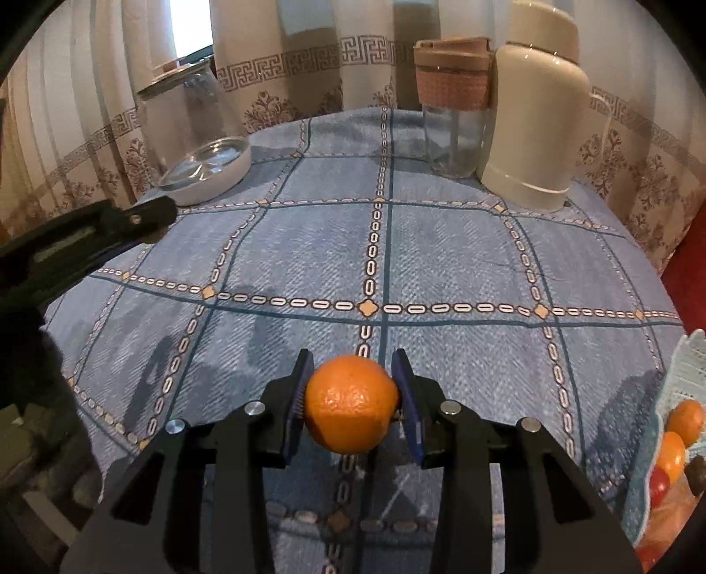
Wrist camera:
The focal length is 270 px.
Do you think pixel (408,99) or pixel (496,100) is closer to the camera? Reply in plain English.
Pixel (496,100) is nearer the lens.
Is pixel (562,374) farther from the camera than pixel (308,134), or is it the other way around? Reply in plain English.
That would be pixel (308,134).
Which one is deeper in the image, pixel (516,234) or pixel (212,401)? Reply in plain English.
That would be pixel (516,234).
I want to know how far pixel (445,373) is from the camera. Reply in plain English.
That's 141 millimetres.
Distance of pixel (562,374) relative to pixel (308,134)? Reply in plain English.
About 433 millimetres apart.
